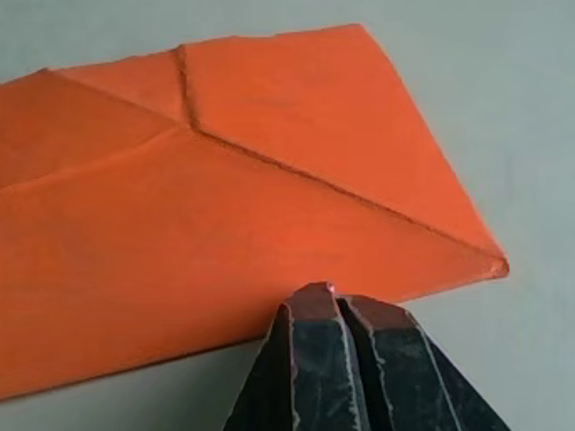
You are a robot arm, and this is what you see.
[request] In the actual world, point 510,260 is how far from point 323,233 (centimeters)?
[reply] about 3.4 centimeters
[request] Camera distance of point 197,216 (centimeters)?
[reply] about 11.4 centimeters
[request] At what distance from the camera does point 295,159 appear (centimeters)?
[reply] about 12.2 centimeters
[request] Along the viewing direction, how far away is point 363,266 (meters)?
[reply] about 0.109 meters
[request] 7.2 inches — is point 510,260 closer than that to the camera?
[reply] yep
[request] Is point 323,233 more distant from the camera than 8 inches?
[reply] nope
